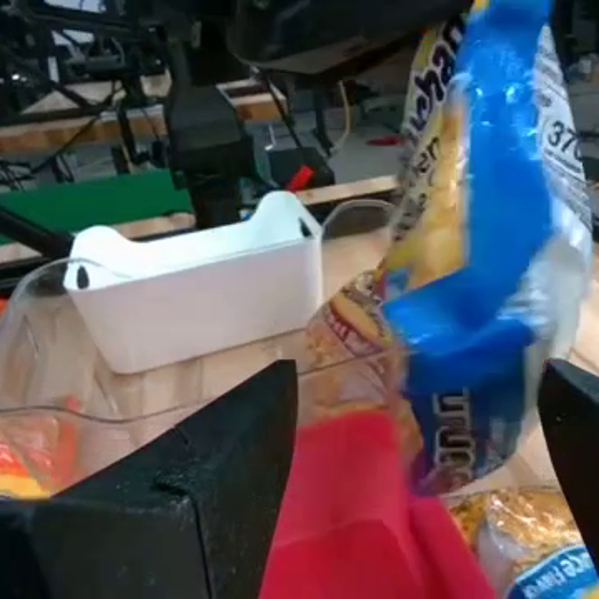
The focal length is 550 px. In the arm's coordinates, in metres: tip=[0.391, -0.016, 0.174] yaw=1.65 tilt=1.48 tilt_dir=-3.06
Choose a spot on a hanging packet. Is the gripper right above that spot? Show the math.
Hanging packet: at (491, 217)
Where the gripper would land: (430, 392)
Offset right in the image ≈ 0.014 m
Offset up in the image ≈ 0.016 m
Image right, in the arm's axes = (cos(yaw), sin(yaw)) = (cos(1.65), sin(1.65)) = (-0.079, 0.997)
Image up, in the arm's axes = (-sin(yaw), cos(yaw)) = (-0.997, -0.079)
Move = offset right * image right + offset up * image up = 0.014 * (-0.079, 0.997) + 0.016 * (-0.997, -0.079) = (-0.017, 0.013) m
Goal = tip + move = (0.391, -0.016) + (-0.017, 0.013) = (0.374, -0.003) m
Length of the move = sqrt((-0.017)^2 + 0.013^2) = 0.021 m
Lined up (within 0.02 m)? 0.021 >= 0.02, so no
